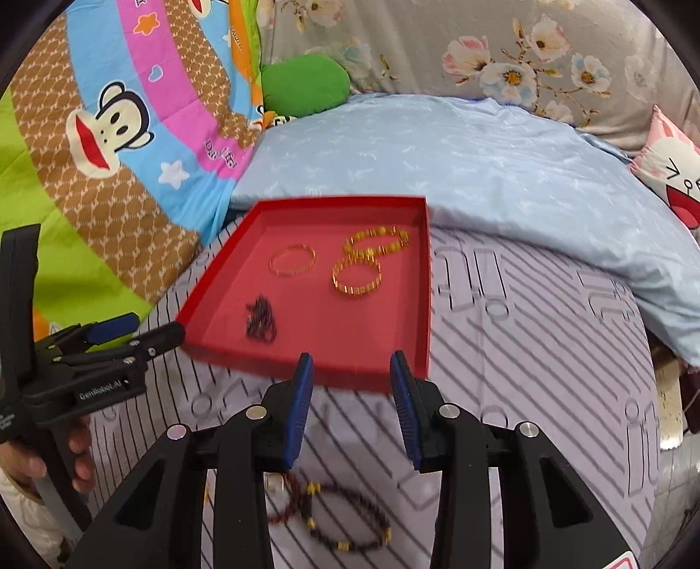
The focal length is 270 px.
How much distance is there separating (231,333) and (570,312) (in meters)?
0.380

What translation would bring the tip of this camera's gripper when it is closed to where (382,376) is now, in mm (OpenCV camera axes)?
(20, 20, 51)

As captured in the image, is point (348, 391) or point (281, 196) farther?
point (281, 196)

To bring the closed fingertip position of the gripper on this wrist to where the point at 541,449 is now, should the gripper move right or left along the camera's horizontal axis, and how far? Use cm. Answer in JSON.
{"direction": "right", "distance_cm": 5.4}

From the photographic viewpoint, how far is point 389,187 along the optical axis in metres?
0.369

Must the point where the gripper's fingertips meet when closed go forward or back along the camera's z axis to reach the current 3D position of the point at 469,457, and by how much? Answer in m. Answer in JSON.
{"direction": "back", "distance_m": 0.072}

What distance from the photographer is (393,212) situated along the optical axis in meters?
0.344

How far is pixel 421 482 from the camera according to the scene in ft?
0.527

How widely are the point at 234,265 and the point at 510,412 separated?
34.6 cm

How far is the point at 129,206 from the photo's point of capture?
320 mm

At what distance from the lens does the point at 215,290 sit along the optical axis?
293 millimetres

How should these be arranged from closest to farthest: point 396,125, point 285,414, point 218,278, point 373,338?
point 285,414
point 373,338
point 218,278
point 396,125

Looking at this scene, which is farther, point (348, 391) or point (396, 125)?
point (396, 125)

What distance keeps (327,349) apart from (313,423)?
71 millimetres

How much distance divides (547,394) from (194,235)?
513 millimetres

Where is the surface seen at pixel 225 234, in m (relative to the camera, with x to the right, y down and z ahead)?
(-0.204, -0.097, 0.402)

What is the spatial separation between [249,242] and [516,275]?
0.350 meters

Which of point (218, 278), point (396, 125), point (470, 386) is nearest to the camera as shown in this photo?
point (470, 386)

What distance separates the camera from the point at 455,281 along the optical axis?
11.20 inches

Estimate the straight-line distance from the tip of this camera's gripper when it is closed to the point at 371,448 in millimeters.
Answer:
99

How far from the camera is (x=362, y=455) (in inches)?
7.15

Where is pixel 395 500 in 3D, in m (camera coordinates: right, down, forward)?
(0.032, 0.150, 0.154)

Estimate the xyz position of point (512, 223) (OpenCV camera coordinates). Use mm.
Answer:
(206, -91, 295)

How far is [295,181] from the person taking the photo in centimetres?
40.8

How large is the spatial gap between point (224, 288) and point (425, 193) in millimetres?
295

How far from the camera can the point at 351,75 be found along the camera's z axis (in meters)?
0.810
